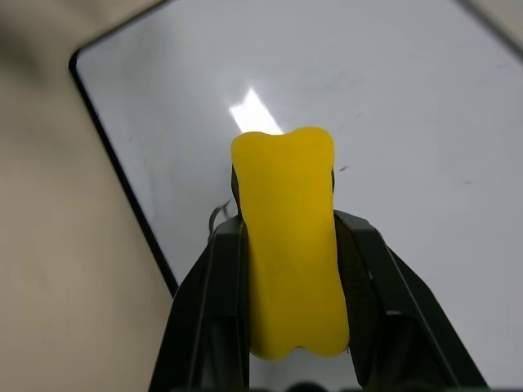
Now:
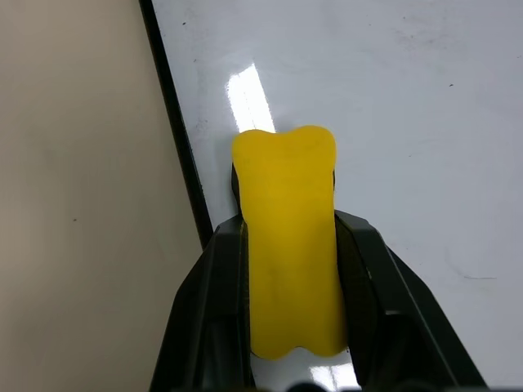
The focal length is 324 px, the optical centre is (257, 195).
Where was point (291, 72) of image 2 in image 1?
hidden
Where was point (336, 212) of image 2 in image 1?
on the gripper
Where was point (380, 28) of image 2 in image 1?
[316, 99]
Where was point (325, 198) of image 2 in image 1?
moved
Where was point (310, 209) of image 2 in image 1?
moved
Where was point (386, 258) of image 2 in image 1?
on the gripper
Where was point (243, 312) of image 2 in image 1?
on the gripper
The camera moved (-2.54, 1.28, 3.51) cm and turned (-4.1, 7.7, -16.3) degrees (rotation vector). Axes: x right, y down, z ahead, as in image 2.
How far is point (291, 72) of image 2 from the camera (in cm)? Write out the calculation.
Match in image 1: hidden, so can't triangulate
Estimated depth ≈ 11.7 cm
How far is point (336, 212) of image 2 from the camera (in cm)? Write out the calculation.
Match in image 1: it moves with the camera, so can't triangulate
Estimated depth ≈ 9.6 cm
